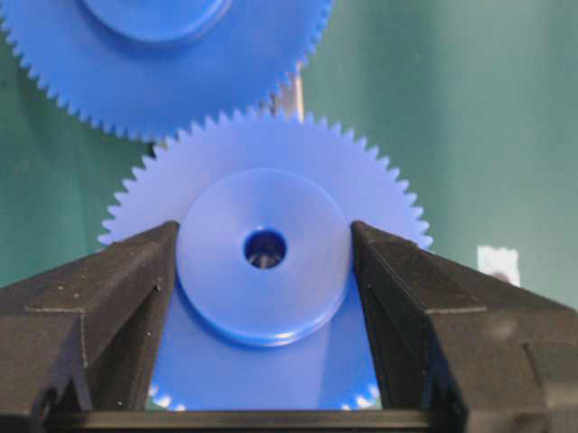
If you measured from the camera, would point [208, 249] or point [481, 352] be closer? Return JSON. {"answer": "point [481, 352]"}
Which one's nearer, point [378, 357] or point [439, 138]? Return JSON. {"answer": "point [378, 357]"}
How far into the scene is point [452, 49], counting from the camera (cm)? Return JSON. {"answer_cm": 22.3}
